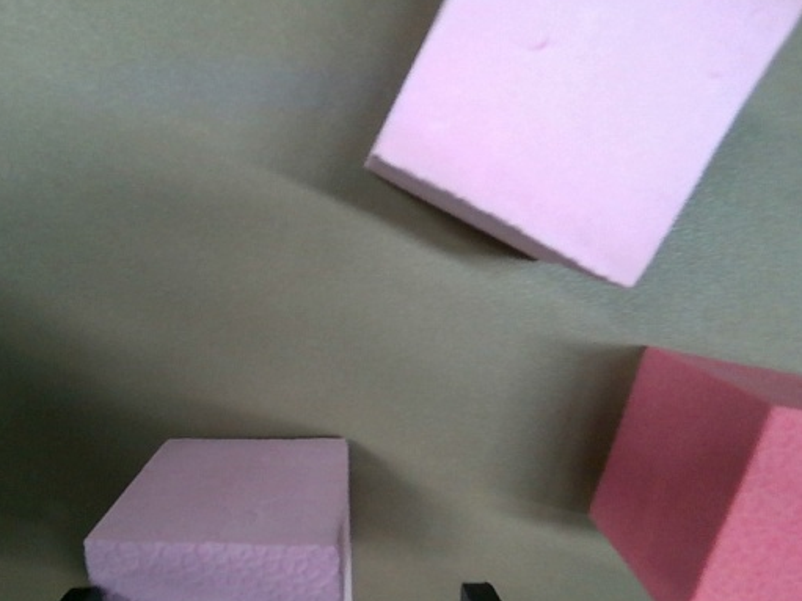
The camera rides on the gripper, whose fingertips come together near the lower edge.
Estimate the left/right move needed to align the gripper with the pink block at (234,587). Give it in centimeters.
0.9 centimetres left.
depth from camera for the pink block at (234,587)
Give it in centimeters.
13.4 centimetres.
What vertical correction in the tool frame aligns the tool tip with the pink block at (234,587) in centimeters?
1.5 centimetres up.
